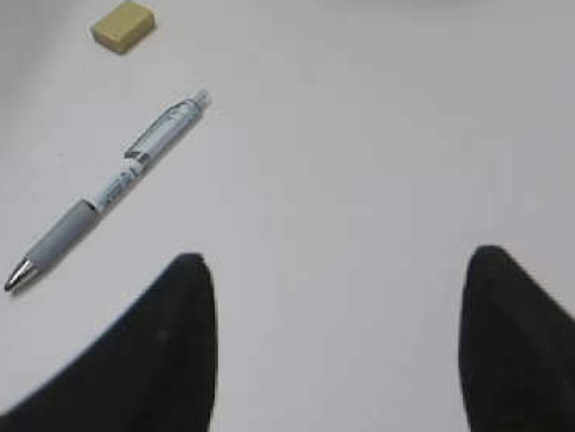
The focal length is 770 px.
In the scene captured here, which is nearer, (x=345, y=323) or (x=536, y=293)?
(x=536, y=293)

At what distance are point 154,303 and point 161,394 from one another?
0.014 meters

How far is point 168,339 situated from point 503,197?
331 mm

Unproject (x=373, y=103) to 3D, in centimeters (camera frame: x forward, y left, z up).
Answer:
(43.6, -4.9, 6.4)

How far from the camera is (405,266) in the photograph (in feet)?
1.246

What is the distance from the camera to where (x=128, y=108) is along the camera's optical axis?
43.8 cm

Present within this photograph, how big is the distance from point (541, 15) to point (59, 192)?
305 millimetres

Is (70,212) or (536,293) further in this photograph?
(70,212)

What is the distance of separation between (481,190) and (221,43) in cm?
17.9

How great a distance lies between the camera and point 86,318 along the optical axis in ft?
1.220

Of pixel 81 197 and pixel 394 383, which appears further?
pixel 81 197

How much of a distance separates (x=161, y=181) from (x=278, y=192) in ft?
0.201

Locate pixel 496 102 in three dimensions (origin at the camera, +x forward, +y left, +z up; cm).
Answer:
(43.5, -12.0, 6.5)

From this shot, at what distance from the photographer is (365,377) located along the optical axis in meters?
0.351

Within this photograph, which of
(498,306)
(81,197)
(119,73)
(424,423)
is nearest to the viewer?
(498,306)

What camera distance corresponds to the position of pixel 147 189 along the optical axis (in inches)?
16.12

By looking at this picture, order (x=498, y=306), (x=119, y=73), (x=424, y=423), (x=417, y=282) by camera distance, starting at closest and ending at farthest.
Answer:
1. (x=498, y=306)
2. (x=424, y=423)
3. (x=417, y=282)
4. (x=119, y=73)

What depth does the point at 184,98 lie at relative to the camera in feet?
1.452

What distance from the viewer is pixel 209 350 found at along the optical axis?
11.6cm

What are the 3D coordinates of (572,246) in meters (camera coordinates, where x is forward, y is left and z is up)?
(0.382, -0.143, -0.015)

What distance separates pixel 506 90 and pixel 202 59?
17.9 centimetres

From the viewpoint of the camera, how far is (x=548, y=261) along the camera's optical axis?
0.378m

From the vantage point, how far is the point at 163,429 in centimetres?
9.4
